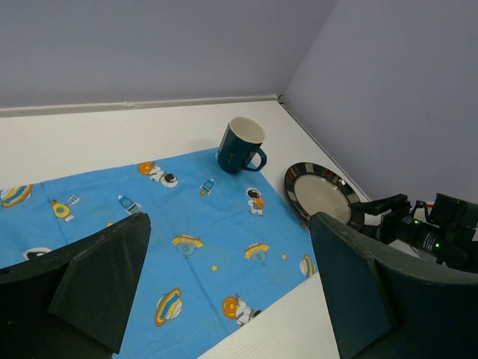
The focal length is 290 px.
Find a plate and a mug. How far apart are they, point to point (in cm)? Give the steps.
Plate: at (323, 193), depth: about 75.6 cm
Mug: at (240, 146), depth: about 60.1 cm
Difference in the image plane: about 23.5 cm
Depth difference = 75.6 - 60.1 = 15.5 cm
Total distance = sqrt(difference in the image plane^2 + depth difference^2) = sqrt(23.5^2 + 15.5^2) = 28.2 cm
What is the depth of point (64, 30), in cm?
51.6
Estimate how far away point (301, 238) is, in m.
0.627
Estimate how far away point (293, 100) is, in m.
1.020
